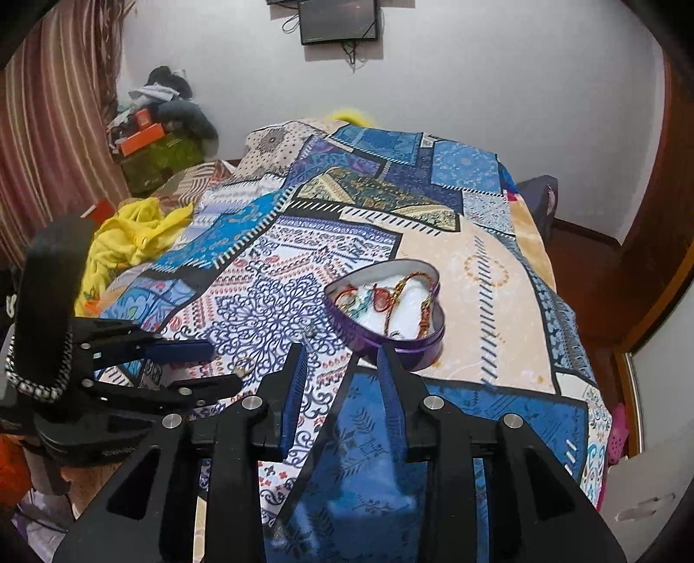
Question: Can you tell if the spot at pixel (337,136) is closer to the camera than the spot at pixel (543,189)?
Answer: yes

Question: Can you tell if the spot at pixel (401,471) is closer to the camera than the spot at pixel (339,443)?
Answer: yes

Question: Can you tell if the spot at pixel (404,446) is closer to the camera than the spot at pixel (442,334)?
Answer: yes

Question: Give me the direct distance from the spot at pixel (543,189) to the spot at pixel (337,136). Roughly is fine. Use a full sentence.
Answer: The spot at pixel (337,136) lies at a distance from the spot at pixel (543,189) of about 43 inches.

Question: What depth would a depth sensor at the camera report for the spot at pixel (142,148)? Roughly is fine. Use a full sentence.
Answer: The distance between the lens and the spot at pixel (142,148) is 43 inches.

